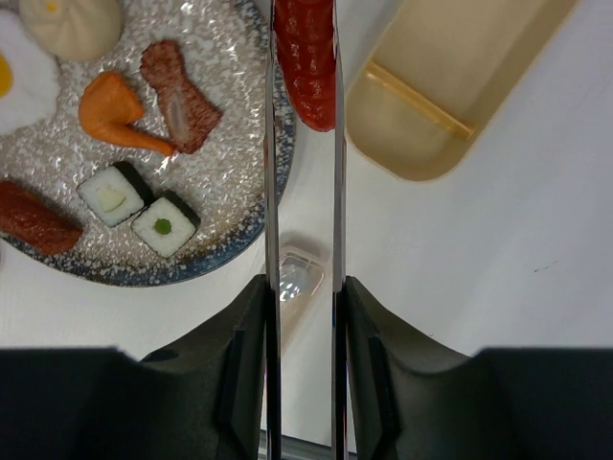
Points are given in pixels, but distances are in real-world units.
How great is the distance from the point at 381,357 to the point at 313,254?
271 mm

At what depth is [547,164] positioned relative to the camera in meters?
0.326

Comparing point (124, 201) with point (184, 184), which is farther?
point (184, 184)

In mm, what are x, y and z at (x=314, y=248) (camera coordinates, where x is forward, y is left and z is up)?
(346, -4, -13)

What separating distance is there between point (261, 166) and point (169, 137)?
0.247 feet

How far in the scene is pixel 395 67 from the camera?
0.286 meters

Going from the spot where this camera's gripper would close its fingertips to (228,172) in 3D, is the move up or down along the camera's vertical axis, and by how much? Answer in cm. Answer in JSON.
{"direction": "up", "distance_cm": 7.0}

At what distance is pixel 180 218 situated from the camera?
0.299 meters

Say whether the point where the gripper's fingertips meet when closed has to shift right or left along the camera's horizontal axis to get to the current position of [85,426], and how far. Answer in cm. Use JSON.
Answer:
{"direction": "left", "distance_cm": 1.9}

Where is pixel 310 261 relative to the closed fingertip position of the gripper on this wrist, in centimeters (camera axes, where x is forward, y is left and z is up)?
(18.0, -0.2, -0.4)

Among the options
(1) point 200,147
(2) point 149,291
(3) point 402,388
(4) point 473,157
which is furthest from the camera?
(2) point 149,291

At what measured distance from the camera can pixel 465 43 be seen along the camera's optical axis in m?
0.283

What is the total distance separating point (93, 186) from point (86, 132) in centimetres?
4.0

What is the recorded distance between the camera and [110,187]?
0.934ft

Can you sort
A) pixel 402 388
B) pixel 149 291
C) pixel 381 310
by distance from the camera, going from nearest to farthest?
pixel 402 388 < pixel 381 310 < pixel 149 291

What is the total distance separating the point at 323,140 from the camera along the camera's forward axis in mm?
309

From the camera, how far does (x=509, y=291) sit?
14.80 inches

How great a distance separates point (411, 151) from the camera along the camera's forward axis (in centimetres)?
31.2

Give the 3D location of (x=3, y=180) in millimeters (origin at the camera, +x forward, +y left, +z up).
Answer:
(300, 248, 43)

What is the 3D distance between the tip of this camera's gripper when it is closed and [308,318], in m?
0.236

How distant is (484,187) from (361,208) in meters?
0.111

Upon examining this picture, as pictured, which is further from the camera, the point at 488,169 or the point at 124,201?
the point at 488,169

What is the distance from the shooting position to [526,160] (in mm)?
324

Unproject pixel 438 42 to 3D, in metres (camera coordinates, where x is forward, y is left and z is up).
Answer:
(0.282, -0.097, 0.145)

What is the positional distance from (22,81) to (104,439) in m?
0.323

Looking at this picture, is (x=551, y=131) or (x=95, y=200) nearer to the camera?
(x=95, y=200)

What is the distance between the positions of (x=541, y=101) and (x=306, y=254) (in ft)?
0.765
